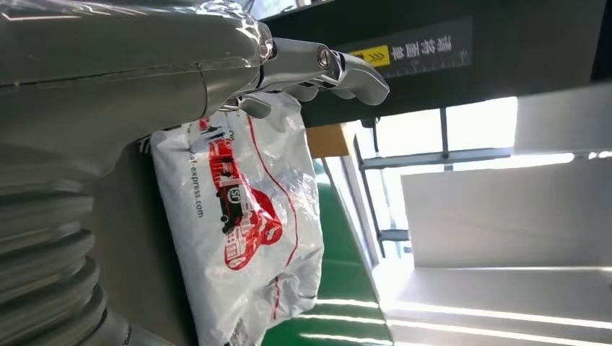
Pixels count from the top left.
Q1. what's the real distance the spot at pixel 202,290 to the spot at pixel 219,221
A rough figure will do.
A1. approx. 7 centimeters

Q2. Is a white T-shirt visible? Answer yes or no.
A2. no

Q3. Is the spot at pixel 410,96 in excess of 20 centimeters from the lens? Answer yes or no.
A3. yes

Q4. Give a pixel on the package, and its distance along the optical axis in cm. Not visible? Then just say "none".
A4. 242,223, 30 centimeters

